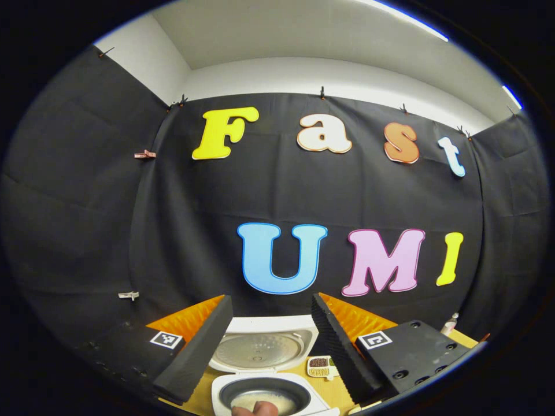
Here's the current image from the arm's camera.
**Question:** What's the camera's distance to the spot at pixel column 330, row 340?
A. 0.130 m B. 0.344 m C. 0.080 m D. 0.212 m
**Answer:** C.

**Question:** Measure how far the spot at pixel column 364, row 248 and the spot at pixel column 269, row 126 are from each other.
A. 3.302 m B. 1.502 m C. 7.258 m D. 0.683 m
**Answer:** D.

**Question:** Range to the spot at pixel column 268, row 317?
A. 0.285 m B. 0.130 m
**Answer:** A.

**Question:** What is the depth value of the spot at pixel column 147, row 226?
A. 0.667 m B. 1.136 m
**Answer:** A.

